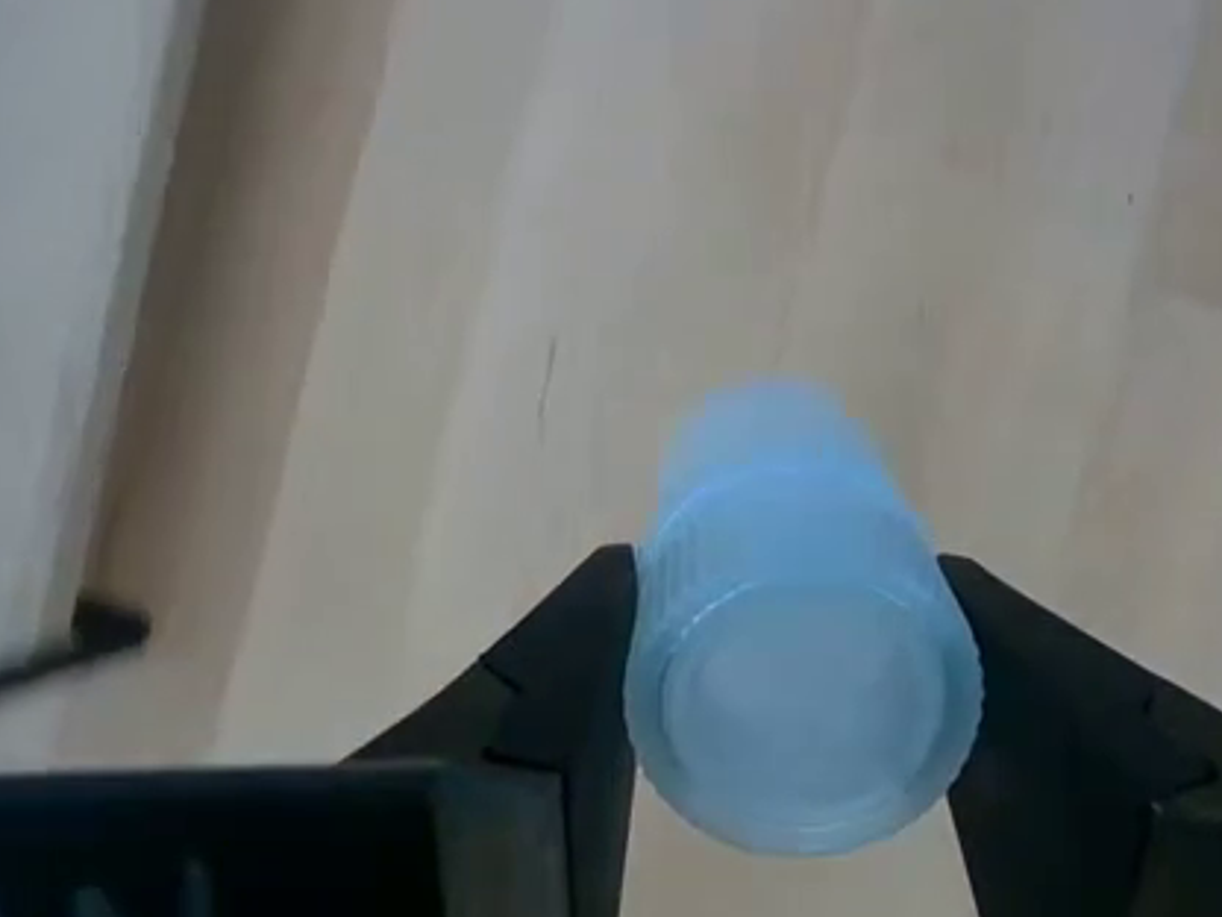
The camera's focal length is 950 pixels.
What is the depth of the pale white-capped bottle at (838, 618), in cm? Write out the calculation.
Real size ≈ 3.0 cm
Edge pixels: (635, 618), (964, 618)
Size in pixels = 964 − 635 = 329 px
Depth = focal length × real size / size in pixels = 950 × 3.0 / 329 = 8.7 cm
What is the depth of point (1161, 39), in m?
0.278
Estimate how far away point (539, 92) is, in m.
0.290
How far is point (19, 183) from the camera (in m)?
0.255
